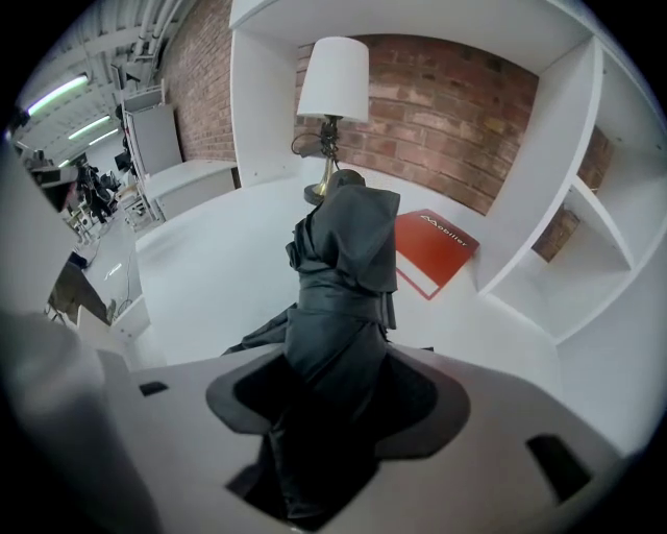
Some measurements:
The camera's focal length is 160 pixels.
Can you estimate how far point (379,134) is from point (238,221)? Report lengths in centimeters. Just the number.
49.6
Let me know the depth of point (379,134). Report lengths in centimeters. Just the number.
41.2
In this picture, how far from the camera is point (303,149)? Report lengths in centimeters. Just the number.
32.0
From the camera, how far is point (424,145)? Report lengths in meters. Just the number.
0.370
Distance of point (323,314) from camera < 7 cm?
no
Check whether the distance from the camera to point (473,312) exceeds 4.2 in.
yes
